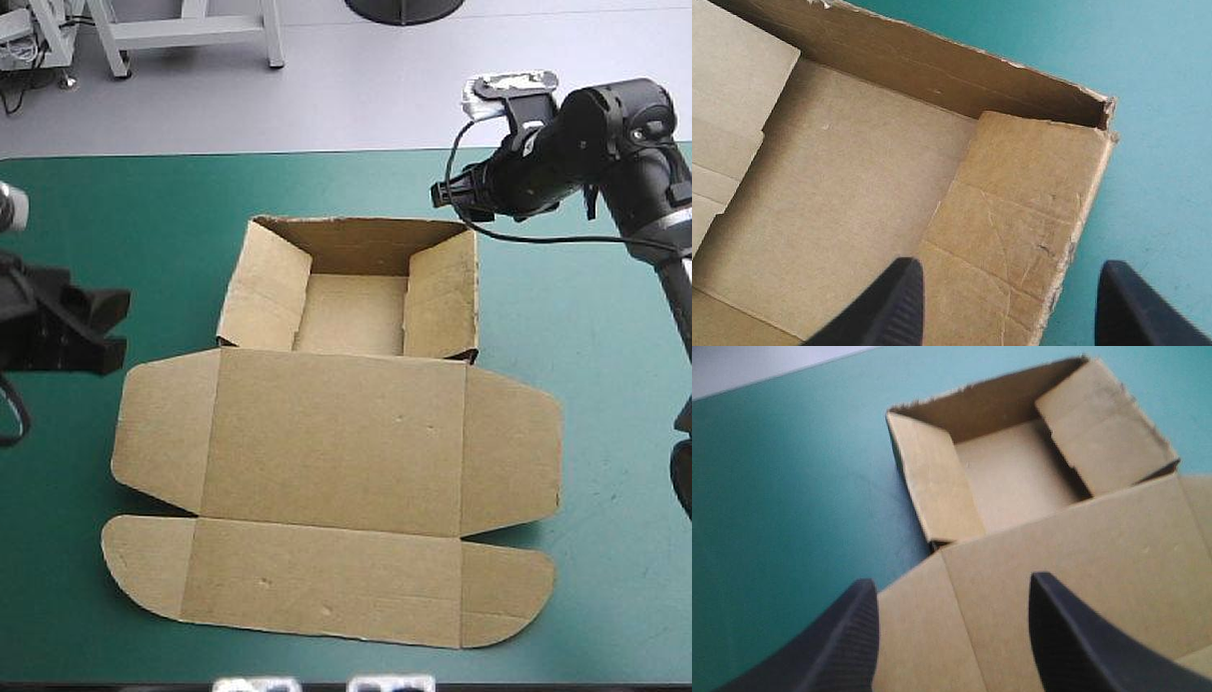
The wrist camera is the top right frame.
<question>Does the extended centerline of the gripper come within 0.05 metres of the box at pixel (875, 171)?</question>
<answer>No</answer>
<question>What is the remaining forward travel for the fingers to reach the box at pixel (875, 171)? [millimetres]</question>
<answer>Moving straight along its axis, the tool tip reaches the level of the box at pixel (875, 171) after 215 millimetres.</answer>
